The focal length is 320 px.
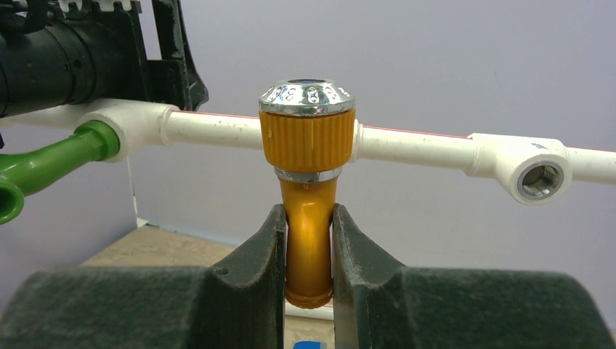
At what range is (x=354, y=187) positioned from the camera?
636 millimetres

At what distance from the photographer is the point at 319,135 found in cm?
11.8

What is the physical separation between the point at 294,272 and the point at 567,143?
0.614 metres

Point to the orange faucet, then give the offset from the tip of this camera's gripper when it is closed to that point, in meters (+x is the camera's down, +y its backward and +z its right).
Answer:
(308, 182), offset (-0.014, 0.026, -0.001)

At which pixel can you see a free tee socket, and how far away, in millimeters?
[537, 178], 212 millimeters

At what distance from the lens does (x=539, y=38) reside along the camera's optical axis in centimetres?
47.0

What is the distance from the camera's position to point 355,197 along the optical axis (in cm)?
64.3

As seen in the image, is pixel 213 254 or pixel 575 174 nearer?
pixel 575 174

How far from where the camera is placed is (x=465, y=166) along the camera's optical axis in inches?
9.26

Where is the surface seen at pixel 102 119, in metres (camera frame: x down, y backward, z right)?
(-0.041, -0.215, -0.146)

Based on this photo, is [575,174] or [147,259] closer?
[575,174]

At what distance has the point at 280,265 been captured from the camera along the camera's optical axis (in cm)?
7.9

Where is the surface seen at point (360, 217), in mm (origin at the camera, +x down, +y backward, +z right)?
(77, -655, 97)

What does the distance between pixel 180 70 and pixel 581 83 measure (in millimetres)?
566

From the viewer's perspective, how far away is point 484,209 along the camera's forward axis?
1.923ft

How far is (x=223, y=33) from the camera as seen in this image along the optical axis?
59.4 cm

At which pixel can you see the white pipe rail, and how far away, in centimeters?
(218, 129), 23.6 centimeters

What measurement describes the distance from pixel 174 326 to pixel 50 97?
23.3 cm

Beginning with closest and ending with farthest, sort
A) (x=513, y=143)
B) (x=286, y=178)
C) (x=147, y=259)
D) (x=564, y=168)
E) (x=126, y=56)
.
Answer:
1. (x=286, y=178)
2. (x=564, y=168)
3. (x=513, y=143)
4. (x=126, y=56)
5. (x=147, y=259)

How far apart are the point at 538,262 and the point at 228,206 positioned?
2.137 feet
